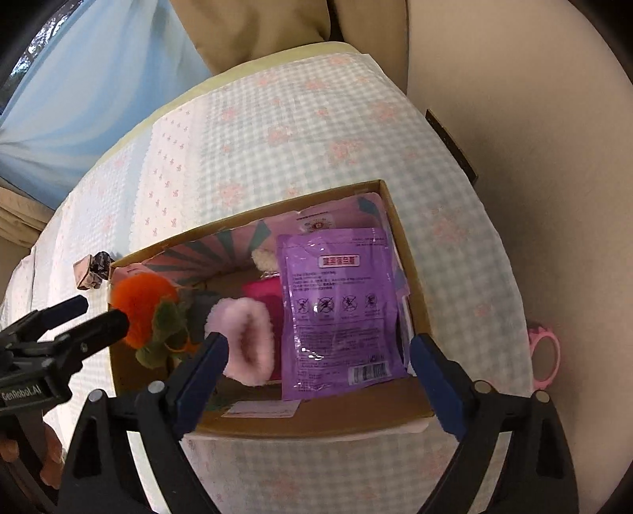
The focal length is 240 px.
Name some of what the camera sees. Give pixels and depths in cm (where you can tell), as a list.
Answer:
- cardboard box [316, 419]: 14.6 cm
- purple packet [340, 308]: 19.6 cm
- beige wall [534, 118]

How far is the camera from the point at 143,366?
22.5 cm

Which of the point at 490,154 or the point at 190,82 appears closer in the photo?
the point at 490,154

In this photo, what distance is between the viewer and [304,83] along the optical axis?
14.19 inches

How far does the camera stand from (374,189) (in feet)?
0.567

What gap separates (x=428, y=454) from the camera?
181mm

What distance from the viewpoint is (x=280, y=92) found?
0.365 meters

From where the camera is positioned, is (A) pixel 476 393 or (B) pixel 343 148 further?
(B) pixel 343 148

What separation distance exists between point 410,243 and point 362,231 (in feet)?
0.252

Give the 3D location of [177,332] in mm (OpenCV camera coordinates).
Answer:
(-118, 54, 179)

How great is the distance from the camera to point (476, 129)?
0.363 metres

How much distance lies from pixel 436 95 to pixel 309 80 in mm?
335

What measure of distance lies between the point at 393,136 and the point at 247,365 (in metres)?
0.327

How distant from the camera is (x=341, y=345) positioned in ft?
0.639

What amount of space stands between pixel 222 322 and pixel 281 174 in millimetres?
214

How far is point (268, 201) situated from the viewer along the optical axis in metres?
0.303

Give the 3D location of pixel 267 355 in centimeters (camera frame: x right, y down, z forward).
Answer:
(-4.1, 7.2, 19.2)

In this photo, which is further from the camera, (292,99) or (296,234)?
(292,99)
